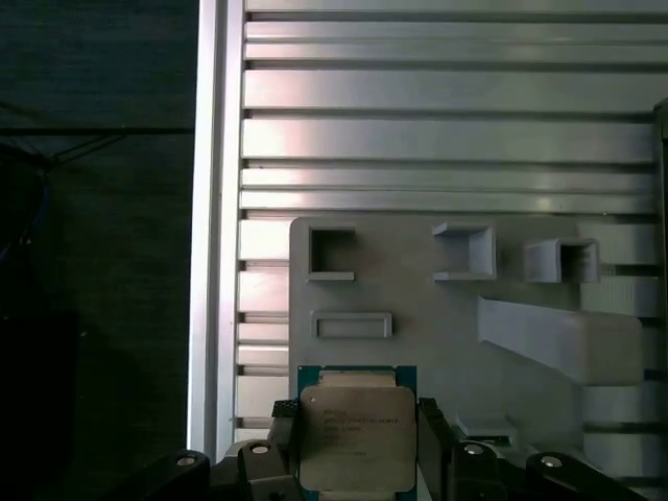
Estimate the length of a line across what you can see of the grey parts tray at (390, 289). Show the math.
Real size: about 21.1 cm
Edge pixels: (291, 325), (639, 332)
Size in the image = sqrt((639 - 291)^2 + (332 - 325)^2) = 348 px
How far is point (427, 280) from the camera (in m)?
0.310
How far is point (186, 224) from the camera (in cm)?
116.6
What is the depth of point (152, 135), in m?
1.187
